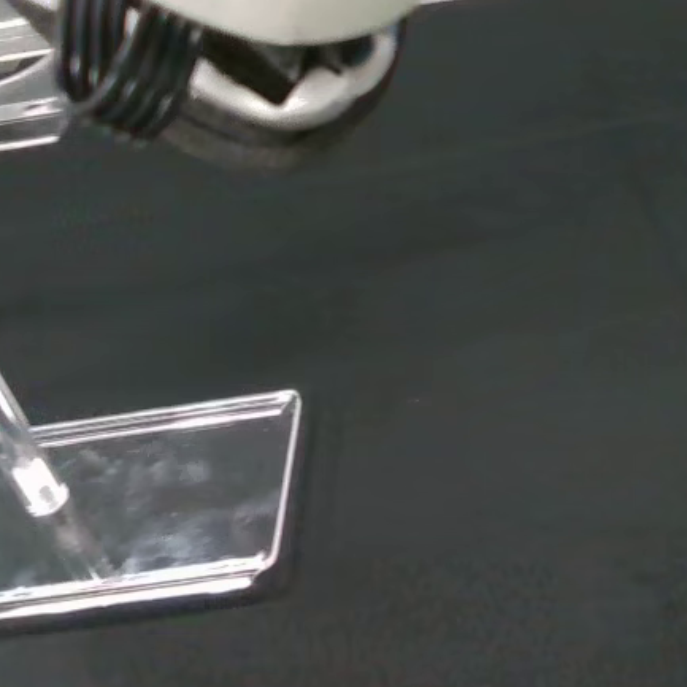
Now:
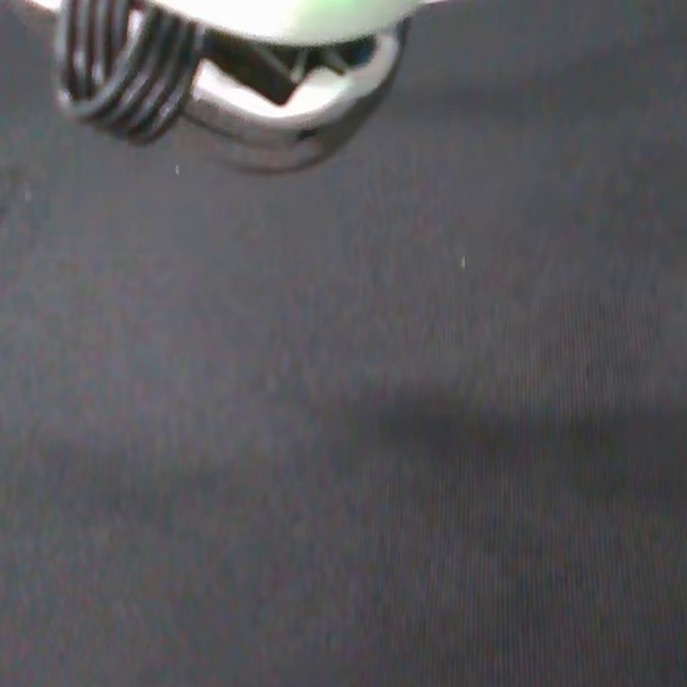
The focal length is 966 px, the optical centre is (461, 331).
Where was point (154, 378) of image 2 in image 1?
[450, 510]
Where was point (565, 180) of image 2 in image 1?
[649, 407]
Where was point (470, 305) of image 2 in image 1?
[615, 471]
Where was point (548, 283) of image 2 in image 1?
[653, 460]
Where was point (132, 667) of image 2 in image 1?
[493, 642]
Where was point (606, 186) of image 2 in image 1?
[671, 410]
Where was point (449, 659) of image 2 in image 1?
[648, 628]
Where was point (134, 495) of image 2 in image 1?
[462, 568]
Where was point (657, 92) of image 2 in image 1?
out of view
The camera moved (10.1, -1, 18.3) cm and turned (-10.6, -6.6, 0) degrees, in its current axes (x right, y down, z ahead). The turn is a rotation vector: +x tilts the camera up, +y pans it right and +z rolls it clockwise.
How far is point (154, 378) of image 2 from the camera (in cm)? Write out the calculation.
In image 1: (450, 510)
Lens distortion: small
With the camera's turn undone = (450, 510) rotated by (10.6, 6.6, 0) degrees = (561, 330)
Disparity in x = 561 - 154 = 407 px
Pixels from centre = 561 - 461 = 100 px
Depth = (focal length × move right - pixels from centre × move ahead) / disparity = (966 × 10.1 - 100 × 18.3) / 407 = (9756.6 - 1830) / 407 = 7926.6 / 407 = 19.5 cm
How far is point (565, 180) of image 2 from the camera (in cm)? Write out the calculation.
In image 1: (649, 407)
Lens distortion: small
With the camera's turn undone = (649, 407) rotated by (10.6, 6.6, 0) degrees = (769, 227)
Disparity in x = 769 - 565 = 204 px
Pixels from centre = 769 - 461 = 308 px
Depth = (focal length × move right - pixels from centre × move ahead) / disparity = (966 × 10.1 - 308 × 18.3) / 204 = (9756.6 - 5636.4) / 204 = 4120.2 / 204 = 20.2 cm
